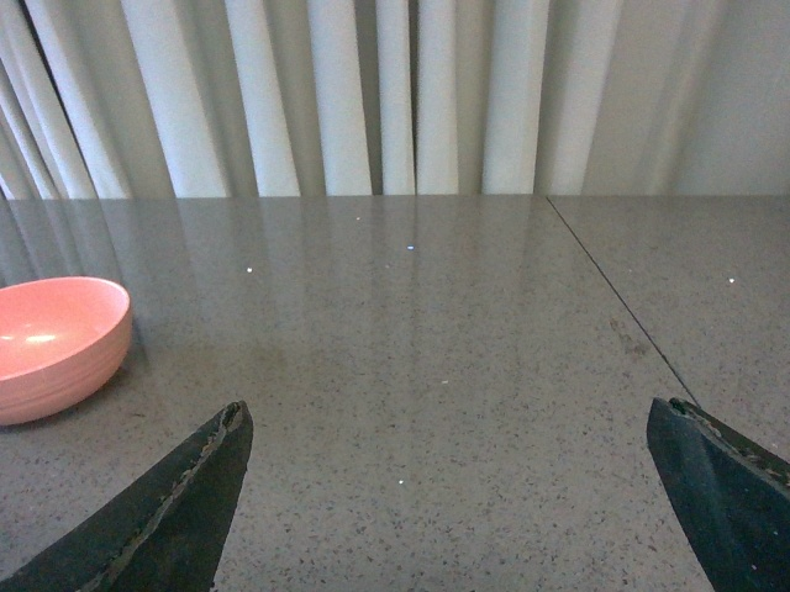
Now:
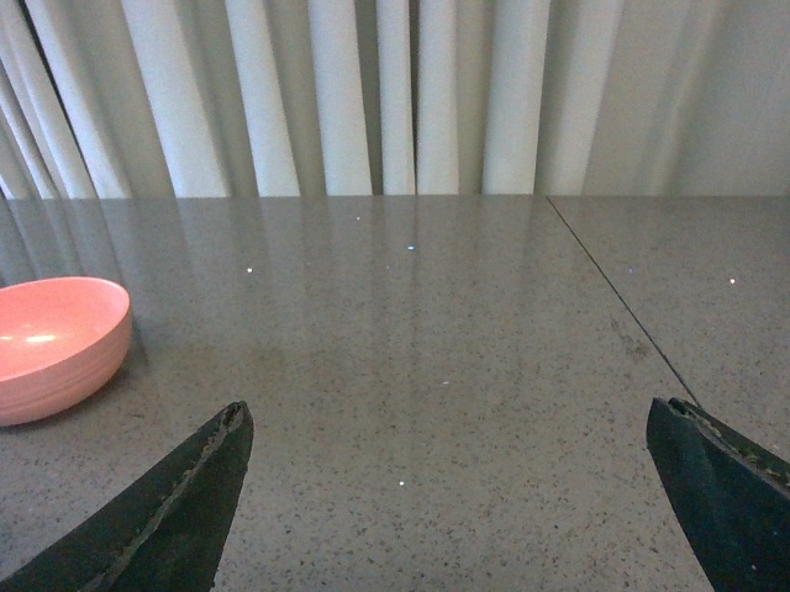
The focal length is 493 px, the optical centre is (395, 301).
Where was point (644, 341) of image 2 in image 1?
[644, 340]
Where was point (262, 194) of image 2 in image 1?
[262, 194]
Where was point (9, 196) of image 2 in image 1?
[9, 196]
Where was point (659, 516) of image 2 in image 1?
[658, 514]
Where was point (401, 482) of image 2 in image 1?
[401, 481]
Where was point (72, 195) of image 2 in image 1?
[72, 195]
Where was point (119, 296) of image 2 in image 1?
[119, 296]
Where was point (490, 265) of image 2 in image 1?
[490, 265]
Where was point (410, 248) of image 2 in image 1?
[410, 248]
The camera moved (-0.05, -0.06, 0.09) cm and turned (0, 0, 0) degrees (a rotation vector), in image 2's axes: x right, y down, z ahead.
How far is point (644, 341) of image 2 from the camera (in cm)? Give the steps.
Same point in image 1: (644, 340)
Lens distortion: small
With the camera's turn undone = (644, 340) rotated by (0, 0, 0) degrees = (644, 340)
Disparity in y = 340 − 341 = -1 px, too small to triangulate
Estimated depth ≈ 39.3 cm
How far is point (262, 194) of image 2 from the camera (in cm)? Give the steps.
Same point in image 1: (262, 194)
Lens distortion: small
With the camera's turn undone = (262, 194) rotated by (0, 0, 0) degrees = (262, 194)
Disparity in x = 262 − 262 = 0 px, too small to triangulate
Estimated depth ≈ 72.7 cm
